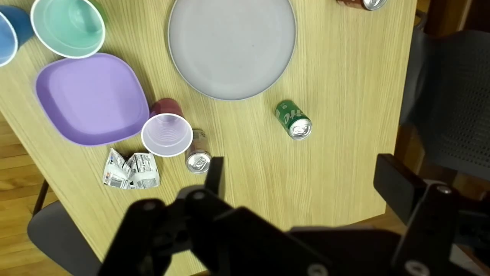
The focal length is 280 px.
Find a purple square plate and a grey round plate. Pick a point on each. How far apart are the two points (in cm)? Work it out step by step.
Purple square plate: at (92, 99), depth ≈ 56.7 cm
Grey round plate: at (233, 46), depth ≈ 58.6 cm
Difference in the image plane ≈ 30.6 cm
Depth difference = 58.6 − 56.7 = 1.9 cm
Total distance = √(difference in the image plane² + depth difference²) = √(30.6² + 1.9²) = 30.7 cm
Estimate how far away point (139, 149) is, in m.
0.65
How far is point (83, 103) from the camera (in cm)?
56.5
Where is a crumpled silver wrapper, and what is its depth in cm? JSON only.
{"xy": [132, 171], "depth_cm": 63.5}
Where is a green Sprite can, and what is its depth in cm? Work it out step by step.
Location: (293, 119)
Edge pixels: (284, 128), (302, 111)
Apparent size = √((302 − 284)² + (128 − 111)²) = 25 px
True size ≈ 5.5 cm
Distance = focal length × true size / apparent size = 280 × 5.5 / 25 = 61.6 cm
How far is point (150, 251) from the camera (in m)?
0.09
